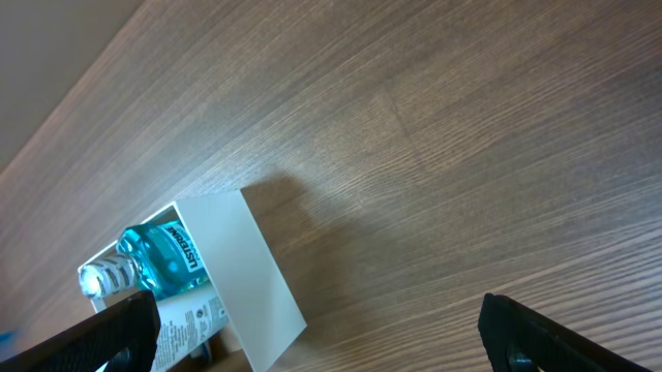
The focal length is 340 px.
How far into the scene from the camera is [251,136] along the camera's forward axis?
1.320 ft

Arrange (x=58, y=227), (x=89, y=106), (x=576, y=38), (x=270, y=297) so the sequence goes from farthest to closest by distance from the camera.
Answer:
(x=58, y=227), (x=89, y=106), (x=270, y=297), (x=576, y=38)

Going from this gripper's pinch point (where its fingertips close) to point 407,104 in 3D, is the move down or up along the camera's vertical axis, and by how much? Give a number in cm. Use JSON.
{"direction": "up", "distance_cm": 11.4}

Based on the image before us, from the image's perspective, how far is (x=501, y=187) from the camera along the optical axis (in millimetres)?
306

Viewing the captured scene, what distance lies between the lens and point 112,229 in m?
0.52

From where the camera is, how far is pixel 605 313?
11.18 inches

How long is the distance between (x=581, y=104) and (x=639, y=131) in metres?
0.04

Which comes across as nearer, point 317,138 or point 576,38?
point 576,38

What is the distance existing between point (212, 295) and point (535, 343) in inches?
12.42

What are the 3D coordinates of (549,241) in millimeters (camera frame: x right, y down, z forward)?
(196, 50, 295)

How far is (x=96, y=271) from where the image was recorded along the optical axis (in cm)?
26.9

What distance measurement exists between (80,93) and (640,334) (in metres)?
0.74

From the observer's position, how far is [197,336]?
0.31 meters

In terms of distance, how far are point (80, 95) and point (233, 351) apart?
45.0 centimetres

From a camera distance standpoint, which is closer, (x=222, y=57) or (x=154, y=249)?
(x=154, y=249)

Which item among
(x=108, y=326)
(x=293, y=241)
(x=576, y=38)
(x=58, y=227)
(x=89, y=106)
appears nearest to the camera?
(x=108, y=326)

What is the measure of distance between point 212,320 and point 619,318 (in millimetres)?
361

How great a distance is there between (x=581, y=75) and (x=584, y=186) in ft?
0.30

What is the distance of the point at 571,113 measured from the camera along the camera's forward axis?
280 millimetres

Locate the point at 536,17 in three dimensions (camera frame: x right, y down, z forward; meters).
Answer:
(0.178, -0.143, 0.283)

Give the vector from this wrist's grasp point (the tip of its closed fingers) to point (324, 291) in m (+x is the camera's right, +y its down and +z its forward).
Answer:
(-0.004, 0.088, 0.290)

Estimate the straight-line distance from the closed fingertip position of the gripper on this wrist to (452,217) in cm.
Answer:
25.9

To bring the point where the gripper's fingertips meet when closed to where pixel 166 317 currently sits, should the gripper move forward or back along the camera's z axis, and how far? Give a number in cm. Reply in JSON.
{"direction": "forward", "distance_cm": 19.2}

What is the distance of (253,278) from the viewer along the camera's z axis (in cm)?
36.1

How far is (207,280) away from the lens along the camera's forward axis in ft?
1.14

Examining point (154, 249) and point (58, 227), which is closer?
point (154, 249)

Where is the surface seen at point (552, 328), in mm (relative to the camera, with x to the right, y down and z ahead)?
(48, 30, 70)
